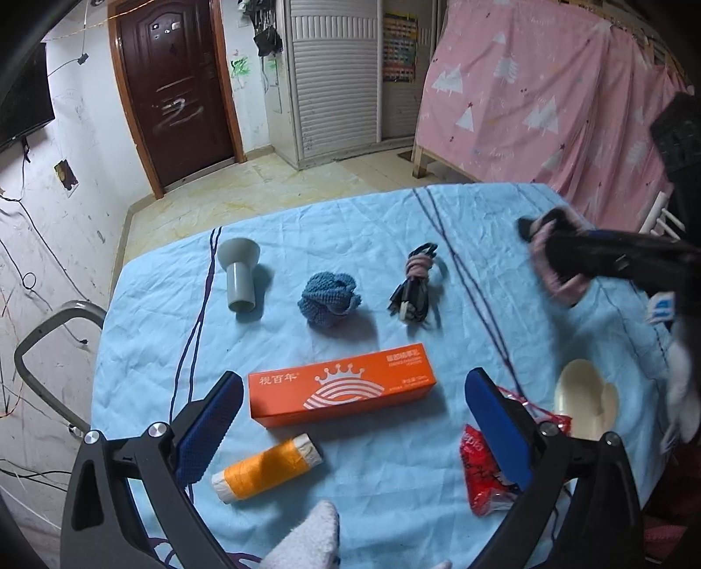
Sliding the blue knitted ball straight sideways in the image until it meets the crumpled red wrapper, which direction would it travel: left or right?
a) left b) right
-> b) right
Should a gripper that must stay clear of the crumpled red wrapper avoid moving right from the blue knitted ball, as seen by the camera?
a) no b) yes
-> b) yes
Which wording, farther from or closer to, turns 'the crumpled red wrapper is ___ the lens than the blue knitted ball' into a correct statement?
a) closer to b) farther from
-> a) closer to
